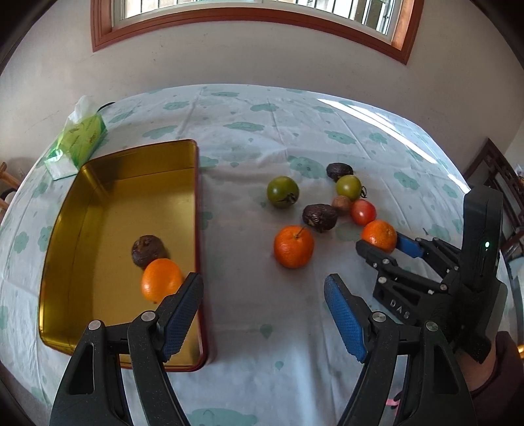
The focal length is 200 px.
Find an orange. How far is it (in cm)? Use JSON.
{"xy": [293, 244], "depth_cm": 17.3}
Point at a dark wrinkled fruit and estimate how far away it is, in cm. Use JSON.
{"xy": [321, 216], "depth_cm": 20.0}
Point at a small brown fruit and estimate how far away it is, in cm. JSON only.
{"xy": [341, 203], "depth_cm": 22.5}
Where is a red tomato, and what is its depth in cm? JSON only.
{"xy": [363, 210], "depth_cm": 21.6}
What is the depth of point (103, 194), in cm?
21.6
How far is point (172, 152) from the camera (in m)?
0.22
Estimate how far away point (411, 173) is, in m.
0.33
